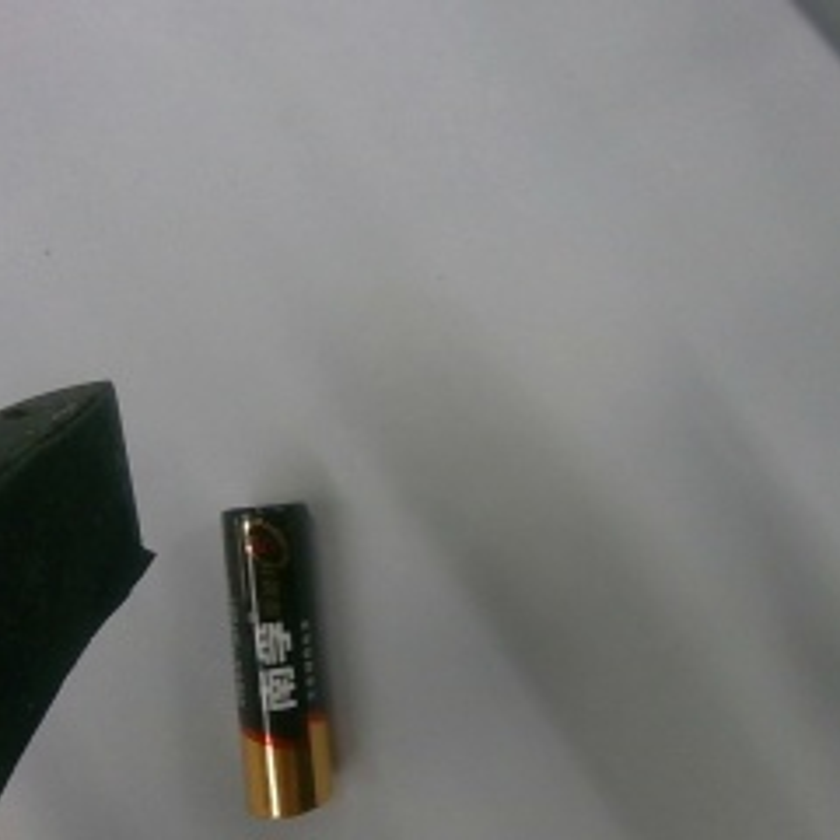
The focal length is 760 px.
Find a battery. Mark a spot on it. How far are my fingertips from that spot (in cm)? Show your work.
Where the fingertips would meet: pixel (513, 464), depth ≈ 11.2 cm
Battery: pixel (281, 659), depth ≈ 11.9 cm
Forward = object depth − fingertip depth = 11.9 − 11.2 = 0.7 cm
Right of the fingertips ≈ -3.6 cm
Down from the fingertips ≈ 3.1 cm
Total distance = √(forward² + right² + down²) = √(0.7² + (-3.6)² + 3.1²) = 4.8 cm
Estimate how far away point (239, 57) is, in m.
0.139
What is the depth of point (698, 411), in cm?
12.8
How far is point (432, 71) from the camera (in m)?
0.135
